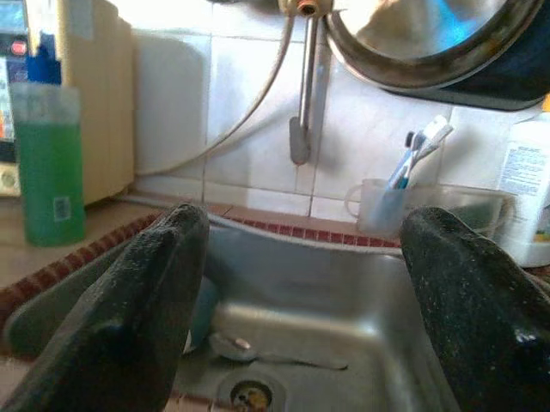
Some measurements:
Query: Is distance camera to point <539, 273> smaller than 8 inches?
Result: No.
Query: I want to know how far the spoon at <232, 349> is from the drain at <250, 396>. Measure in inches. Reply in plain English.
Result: From the spoon at <232, 349> to the drain at <250, 396> it is 3.0 inches.
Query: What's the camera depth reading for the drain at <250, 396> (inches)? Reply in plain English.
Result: Measured from the camera, the drain at <250, 396> is 16.4 inches away.
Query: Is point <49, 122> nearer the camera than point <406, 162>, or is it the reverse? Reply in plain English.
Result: The nearer to the camera, of point <49, 122> and point <406, 162>, is point <49, 122>.
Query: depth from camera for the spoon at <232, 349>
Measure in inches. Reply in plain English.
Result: Relative to the camera, the spoon at <232, 349> sits at a depth of 18.9 inches.
